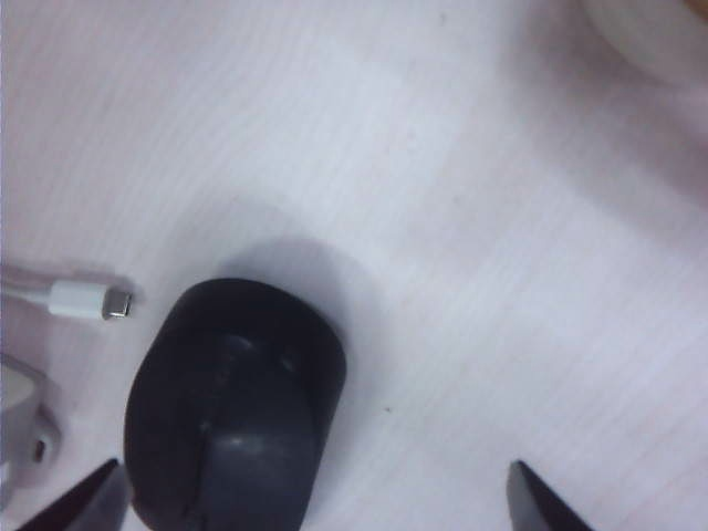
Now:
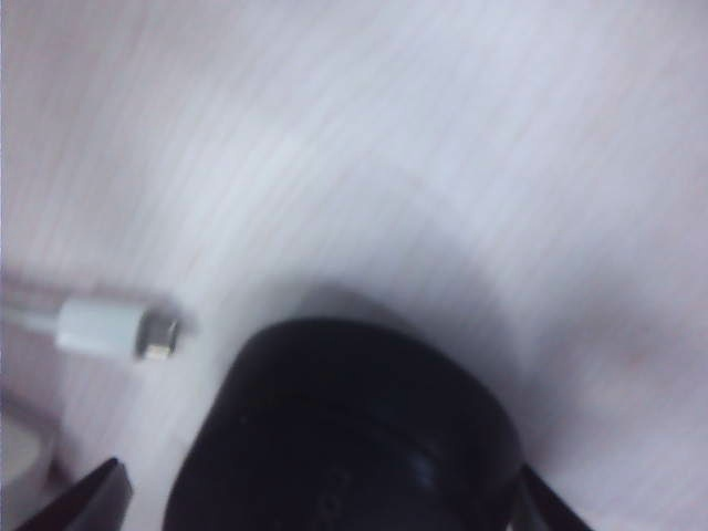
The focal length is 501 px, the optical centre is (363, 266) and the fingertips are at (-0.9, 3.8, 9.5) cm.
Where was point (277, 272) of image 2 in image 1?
[196, 258]
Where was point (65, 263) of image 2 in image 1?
[54, 258]
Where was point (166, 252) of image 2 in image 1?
[124, 249]
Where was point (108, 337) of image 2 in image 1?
[85, 304]
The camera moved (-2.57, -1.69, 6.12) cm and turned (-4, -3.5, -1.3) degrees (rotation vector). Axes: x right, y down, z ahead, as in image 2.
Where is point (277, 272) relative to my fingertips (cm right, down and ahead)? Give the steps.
In image 1: (196, 258)
Lens distortion: small
Without the rotation = (196, 258) rotated by (4, 3.5, 1.3) degrees = (229, 220)
Disparity in y = 220 - 272 = -52 px
Pixels from centre = 220 - 266 = -46 px
Depth = (focal length * move down - pixels from centre * move ahead) / disparity = (501 * (-1.69) - (-46) * 6.12) / (-52) = (-846.69 - (-281.52)) / (-52) = -565.17 / (-52) = 10.9 cm
Right of the camera = (x - centre x) * depth / focal length = (277 - 363) * 10.9 / 501 = -1.9 cm
Down from the camera = (y - centre y) * depth / focal length = (272 - 266) * 10.9 / 501 = 0.1 cm
Offset = (right, down, depth) - fingertips = (-1.9, 0.1, 10.9) - (-0.9, 3.8, 9.5) = (-1.0, -3.7, 1.4) cm
Would closing now pinch that exact spot? no
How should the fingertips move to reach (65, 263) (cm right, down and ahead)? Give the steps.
In image 1: (54, 258)
Lens distortion: small
Without the rotation = (54, 258) rotated by (4, 3.5, 1.3) degrees = (94, 217)
Disparity in y = 217 - 263 = -46 px
Pixels from centre = 217 - 266 = -49 px
Depth = (focal length * move down - pixels from centre * move ahead) / disparity = (501 * (-1.69) - (-49) * 6.12) / (-46) = (-846.69 - (-299.88)) / (-46) = -546.81 / (-46) = 11.9 cm
Right of the camera = (x - centre x) * depth / focal length = (65 - 363) * 11.9 / 501 = -7.1 cm
Down from the camera = (y - centre y) * depth / focal length = (263 - 266) * 11.9 / 501 = -0.1 cm
Offset = (right, down, depth) - fingertips = (-7.1, -0.1, 11.9) - (-0.9, 3.8, 9.5) = (-6.2, -3.9, 2.4) cm
Would closing now pinch that exact spot? no
